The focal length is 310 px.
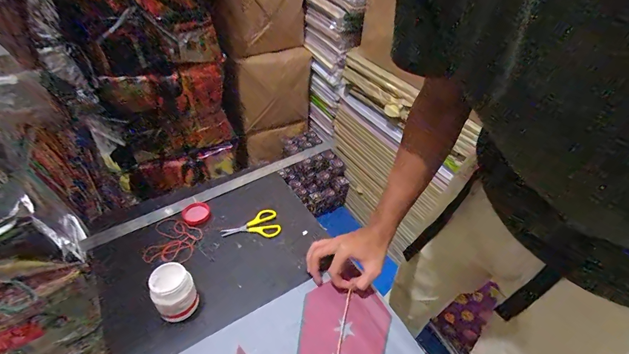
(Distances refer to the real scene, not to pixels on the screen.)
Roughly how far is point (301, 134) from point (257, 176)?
94.8cm

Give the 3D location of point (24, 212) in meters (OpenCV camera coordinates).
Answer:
(-0.444, 0.055, 0.468)

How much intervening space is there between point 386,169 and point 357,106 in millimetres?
348

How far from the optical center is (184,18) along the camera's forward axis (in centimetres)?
100.1

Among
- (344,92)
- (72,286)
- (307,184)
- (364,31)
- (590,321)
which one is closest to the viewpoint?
(590,321)

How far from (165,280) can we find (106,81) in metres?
0.85

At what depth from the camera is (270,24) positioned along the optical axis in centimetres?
129.7

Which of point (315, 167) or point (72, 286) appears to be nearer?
point (72, 286)

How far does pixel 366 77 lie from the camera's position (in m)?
1.14

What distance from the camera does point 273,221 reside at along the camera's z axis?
0.63 m

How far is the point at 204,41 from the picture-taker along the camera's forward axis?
1.04 meters

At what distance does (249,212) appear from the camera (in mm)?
635

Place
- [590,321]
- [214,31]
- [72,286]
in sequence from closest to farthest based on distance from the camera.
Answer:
1. [590,321]
2. [72,286]
3. [214,31]

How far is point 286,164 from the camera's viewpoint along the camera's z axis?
2.526 feet

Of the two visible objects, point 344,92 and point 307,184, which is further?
point 307,184

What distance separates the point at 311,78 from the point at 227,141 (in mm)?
535

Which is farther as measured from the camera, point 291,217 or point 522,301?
point 291,217

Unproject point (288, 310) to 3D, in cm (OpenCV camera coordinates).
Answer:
(-4.2, 21.6, 49.5)

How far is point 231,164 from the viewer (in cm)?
143.1

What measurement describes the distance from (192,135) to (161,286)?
3.063ft

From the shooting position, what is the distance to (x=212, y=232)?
0.59 meters

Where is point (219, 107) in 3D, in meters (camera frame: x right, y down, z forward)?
(-0.386, -0.283, 1.247)

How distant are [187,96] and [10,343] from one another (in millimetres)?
822
